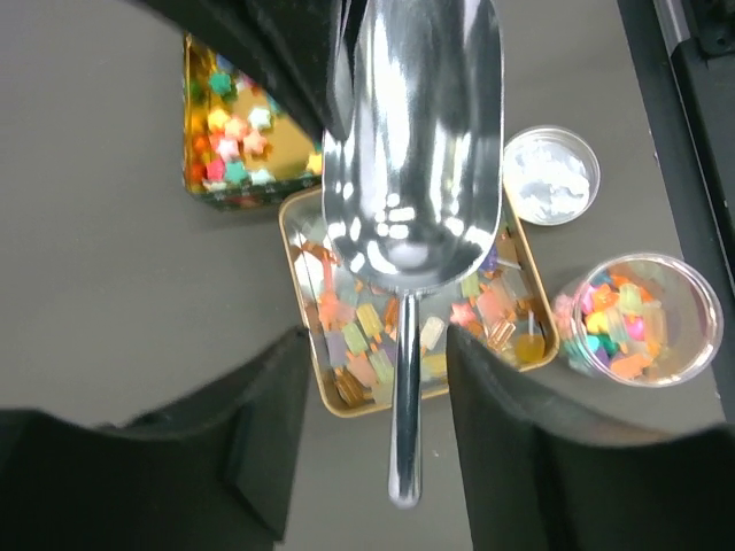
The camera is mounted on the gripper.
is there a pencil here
no

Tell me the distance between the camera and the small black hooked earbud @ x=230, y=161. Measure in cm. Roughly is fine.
There isn't a small black hooked earbud in this view.

Point to the shared silver scoop.
x=414, y=149

